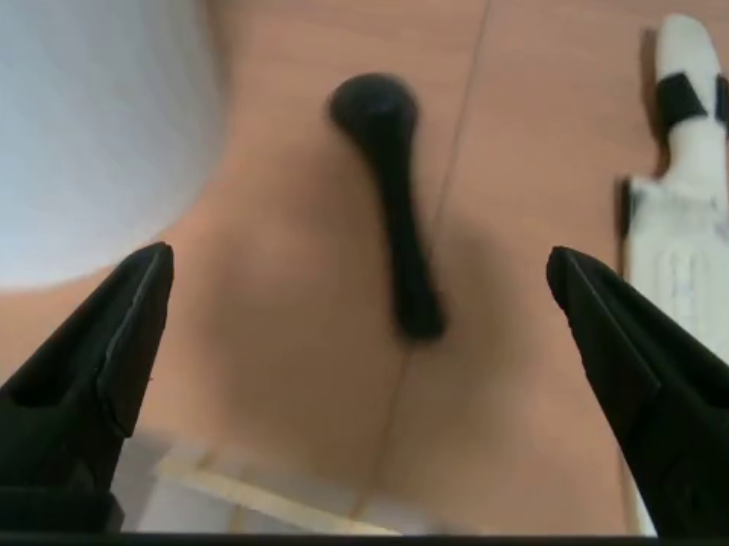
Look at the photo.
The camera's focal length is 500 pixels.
(1) Estimate the distance between the camera and the holder at 11,137. Measure in meters.
Solution: ~0.132 metres.
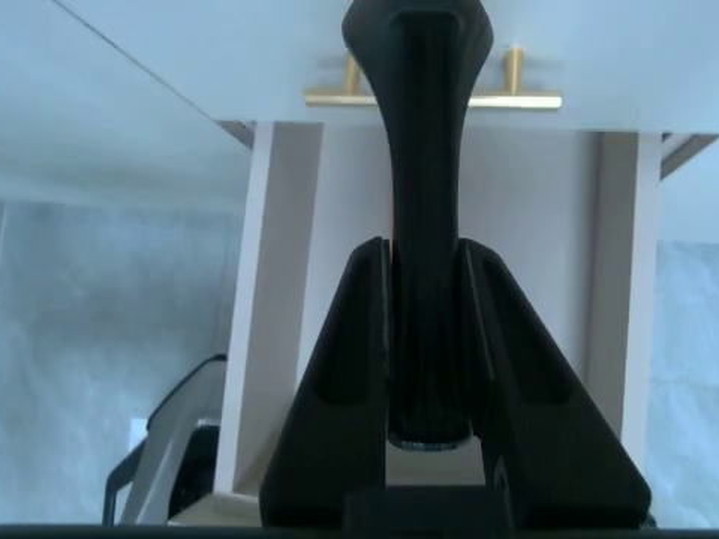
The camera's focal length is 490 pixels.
(2) Estimate the distance between the camera and the spot at 674,289. Measure in meters.
Solution: ~0.752 metres.
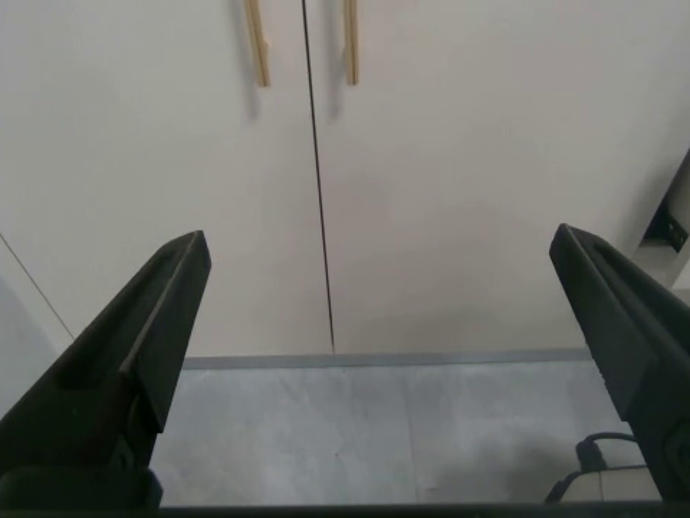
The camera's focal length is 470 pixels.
(3) Estimate the distance between the camera and the spot at 243,215. Measure in meters.
Solution: ~0.493 metres.
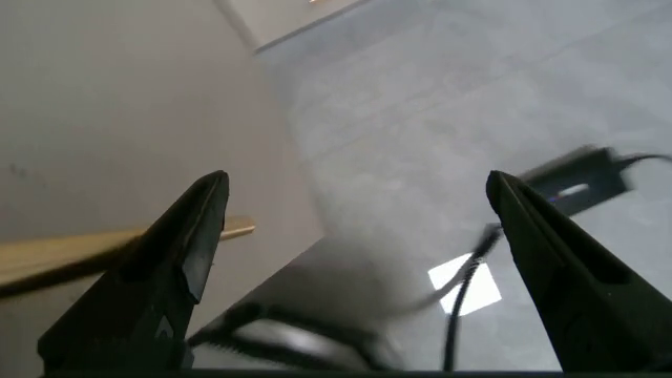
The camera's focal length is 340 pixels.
(4) Estimate the distance between the camera and the spot at 416,229. Measure in meters.
Solution: ~0.716 metres.
